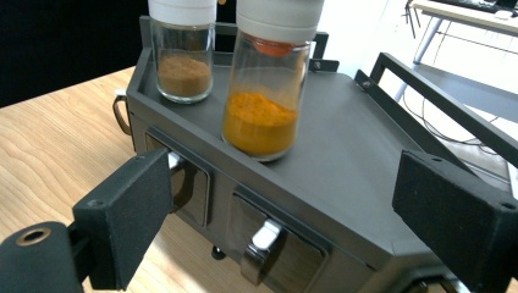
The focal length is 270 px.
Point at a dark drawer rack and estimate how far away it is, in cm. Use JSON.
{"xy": [367, 170], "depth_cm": 24.1}
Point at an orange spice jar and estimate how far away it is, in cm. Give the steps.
Pixel: (269, 78)
Endpoints: (231, 73), (304, 82)
Apparent size = √((304 - 231)² + (82 - 73)²) = 74 px
True size ≈ 5.4 cm
Depth = focal length × true size / apparent size = 270 × 5.4 / 74 = 19.7 cm
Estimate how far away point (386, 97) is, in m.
0.335
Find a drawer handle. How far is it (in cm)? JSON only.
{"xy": [259, 243], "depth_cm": 18.4}
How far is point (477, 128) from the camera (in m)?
0.227
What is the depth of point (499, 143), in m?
0.210
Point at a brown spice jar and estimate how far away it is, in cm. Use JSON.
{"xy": [183, 55], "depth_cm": 24.5}
